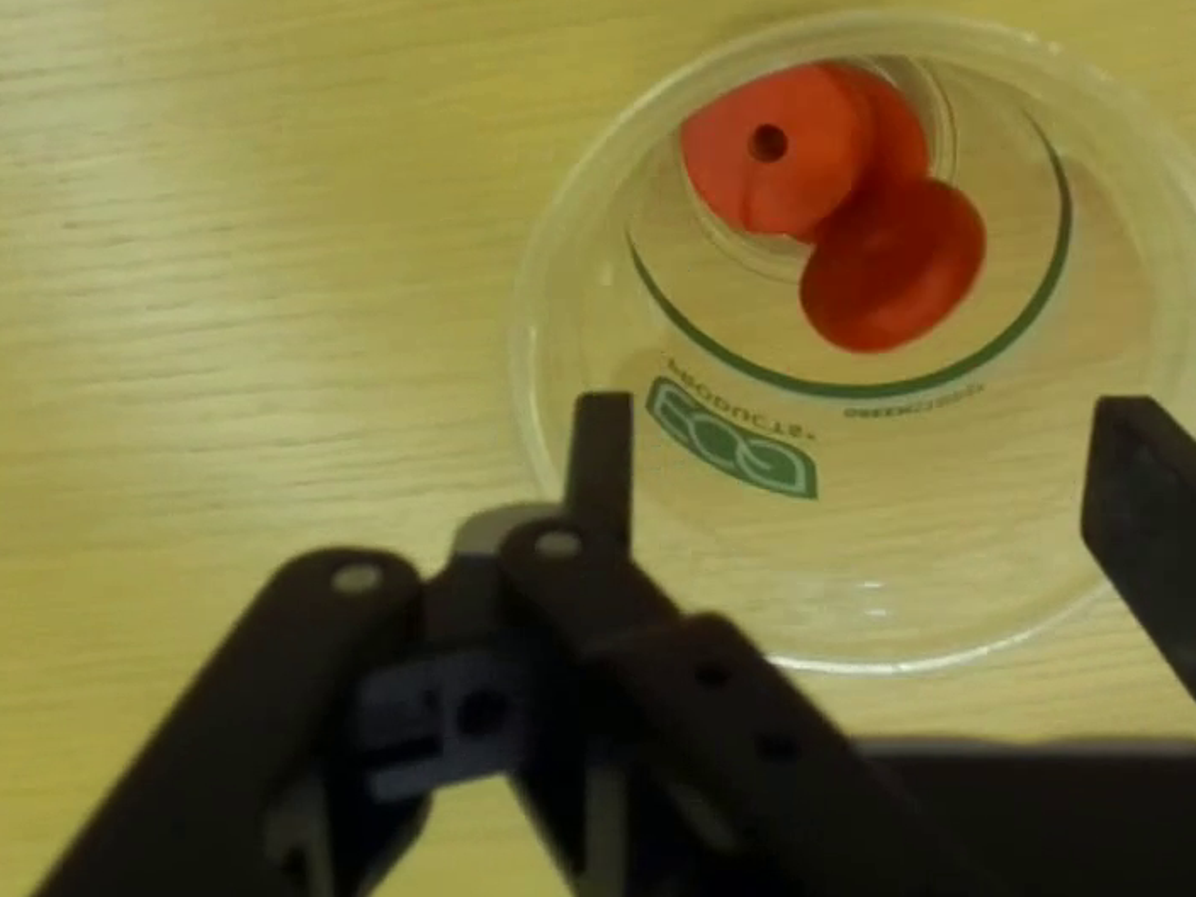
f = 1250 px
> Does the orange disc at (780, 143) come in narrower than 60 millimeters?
yes
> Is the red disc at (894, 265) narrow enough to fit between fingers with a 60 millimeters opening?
yes
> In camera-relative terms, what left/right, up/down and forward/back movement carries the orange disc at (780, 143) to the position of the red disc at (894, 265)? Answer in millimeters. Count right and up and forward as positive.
(21, -24, -5)
